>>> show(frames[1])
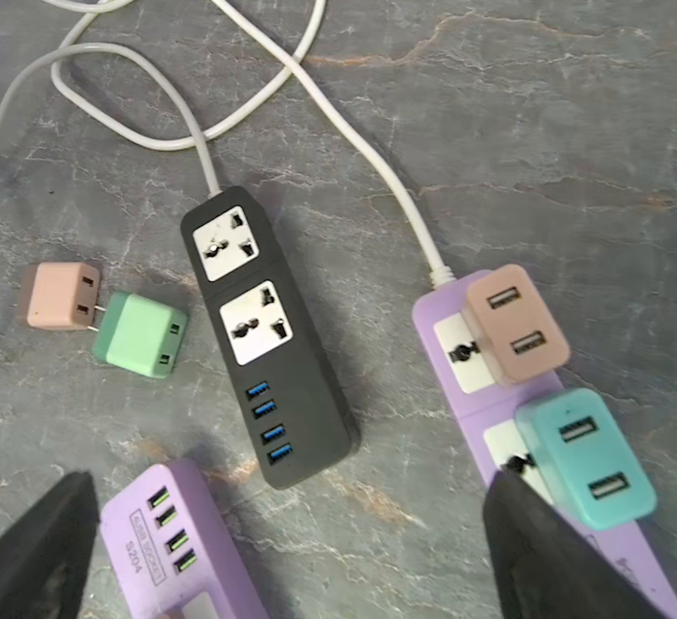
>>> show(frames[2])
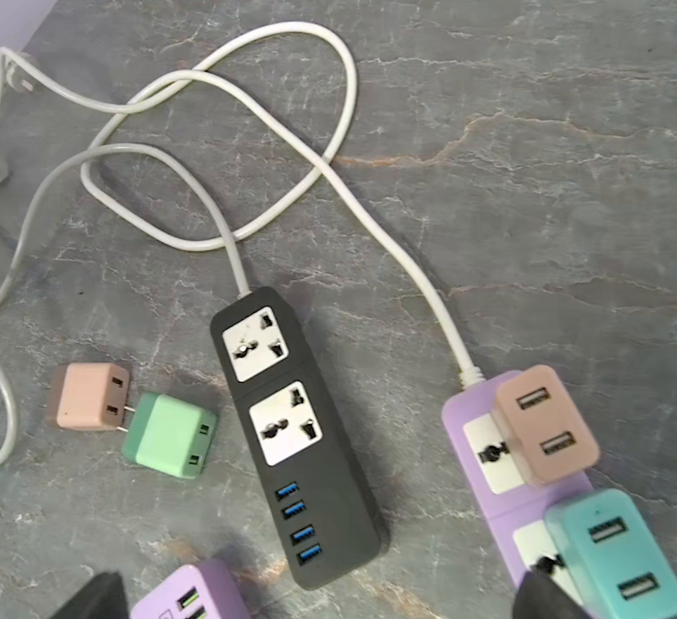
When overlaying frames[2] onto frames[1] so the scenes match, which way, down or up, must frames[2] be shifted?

Up

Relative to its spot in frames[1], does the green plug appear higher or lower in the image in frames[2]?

Lower

